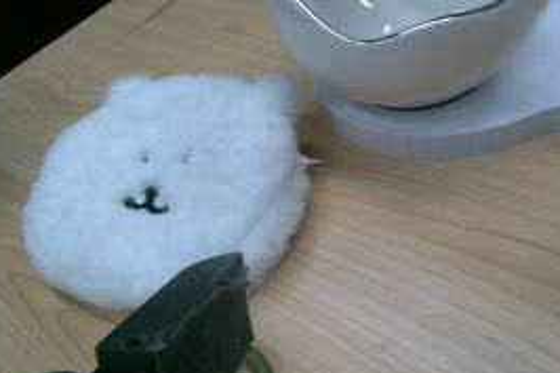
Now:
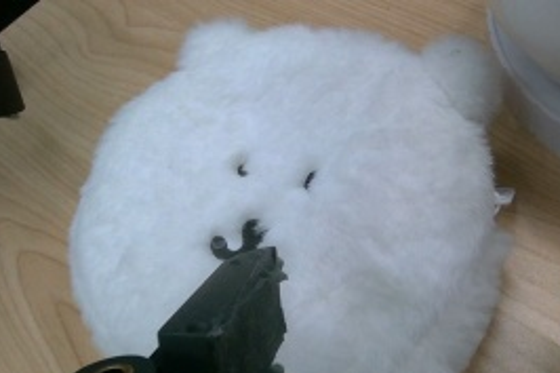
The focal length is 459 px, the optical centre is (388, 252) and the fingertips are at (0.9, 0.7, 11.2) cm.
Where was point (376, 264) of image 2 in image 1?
[222, 192]
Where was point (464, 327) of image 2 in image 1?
[278, 225]
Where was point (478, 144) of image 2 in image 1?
[285, 126]
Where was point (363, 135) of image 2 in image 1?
[217, 127]
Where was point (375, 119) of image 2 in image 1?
[225, 116]
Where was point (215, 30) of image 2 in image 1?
[128, 81]
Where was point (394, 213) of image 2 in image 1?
[234, 163]
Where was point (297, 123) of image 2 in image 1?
[181, 127]
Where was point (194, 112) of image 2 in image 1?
[114, 128]
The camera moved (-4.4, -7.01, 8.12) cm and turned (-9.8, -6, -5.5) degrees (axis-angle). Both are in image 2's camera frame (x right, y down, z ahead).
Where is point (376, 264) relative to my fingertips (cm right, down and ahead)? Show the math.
Same point in image 1: (222, 192)
Lens distortion: small
With the camera's turn undone = (222, 192) rotated by (9.8, 6, 5.5) degrees = (279, 99)
Shift in y = 99 − 264 = -165 px
Pixels from centre = 99 − 252 = -153 px
Depth = (focal length × move down − pixels from centre × move ahead) / shift = (459 × (-7.01) − (-153) × 8.12) / (-165) = (-3217.59 − (-1242.36)) / (-165) = -1975.23 / (-165) = 12.0 cm
Right of the camera = (x − centre x) × depth / focal length = (376 − 388) × 12.0 / 459 = -0.3 cm
Down from the camera = (y − centre y) × depth / focal length = (264 − 252) × 12.0 / 459 = 0.3 cm
Offset = (right, down, depth) − fingertips = (-0.3, 0.3, 12.0) − (0.9, 0.7, 11.2) = (-1.2, -0.4, 0.8) cm
Between the fingers? maybe
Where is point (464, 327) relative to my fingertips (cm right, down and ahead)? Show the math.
Same point in image 1: (278, 225)
Lens distortion: small
With the camera's turn undone = (278, 225) rotated by (9.8, 6, 5.5) degrees = (332, 138)
Shift in y = 138 − 327 = -189 px
Pixels from centre = 138 − 252 = -114 px
Depth = (focal length × move down − pixels from centre × move ahead) / shift = (459 × (-7.01) − (-114) × 8.12) / (-189) = (-3217.59 − (-925.68)) / (-189) = -2291.91 / (-189) = 12.1 cm
Right of the camera = (x − centre x) × depth / focal length = (464 − 388) × 12.1 / 459 = 2.0 cm
Down from the camera = (y − centre y) × depth / focal length = (327 − 252) × 12.1 / 459 = 2.0 cm
Offset = (right, down, depth) − fingertips = (2.0, 2.0, 12.1) − (0.9, 0.7, 11.2) = (1.1, 1.3, 0.9) cm
Between the fingers? maybe
